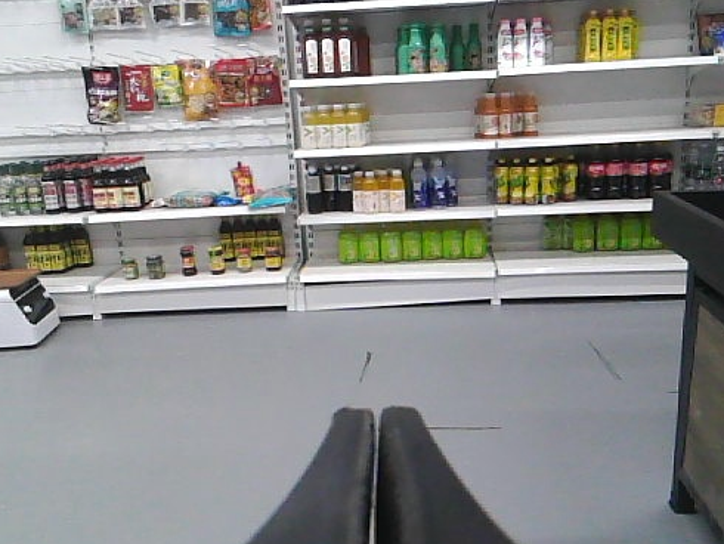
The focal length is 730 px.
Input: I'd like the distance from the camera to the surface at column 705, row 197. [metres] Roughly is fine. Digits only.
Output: 1.56
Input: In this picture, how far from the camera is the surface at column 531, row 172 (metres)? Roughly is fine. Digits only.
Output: 3.07
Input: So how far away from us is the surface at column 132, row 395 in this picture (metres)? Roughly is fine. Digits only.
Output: 2.52
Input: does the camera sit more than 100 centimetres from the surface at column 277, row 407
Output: Yes
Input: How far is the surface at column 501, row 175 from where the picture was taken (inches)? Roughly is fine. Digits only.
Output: 122
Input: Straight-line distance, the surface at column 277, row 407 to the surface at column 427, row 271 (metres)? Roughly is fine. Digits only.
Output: 1.18
